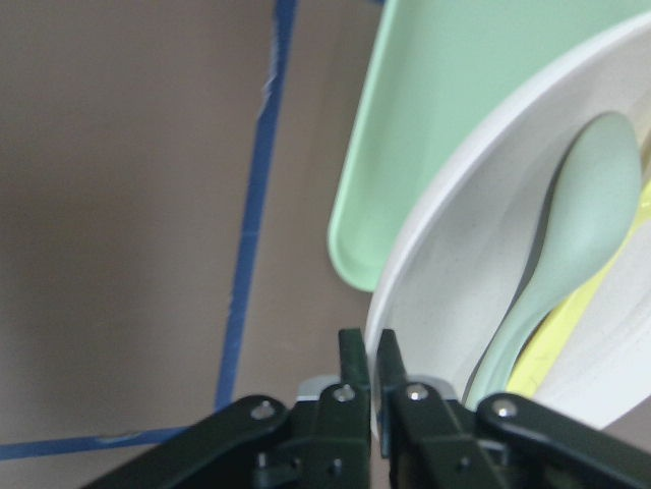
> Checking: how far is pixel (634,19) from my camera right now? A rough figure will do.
~0.13 m
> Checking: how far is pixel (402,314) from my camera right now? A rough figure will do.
~0.16 m
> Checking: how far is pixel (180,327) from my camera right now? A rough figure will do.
~0.25 m
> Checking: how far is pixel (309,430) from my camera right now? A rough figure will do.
~0.10 m
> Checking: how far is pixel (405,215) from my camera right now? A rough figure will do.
~0.27 m
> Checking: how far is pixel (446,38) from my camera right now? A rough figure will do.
~0.24 m
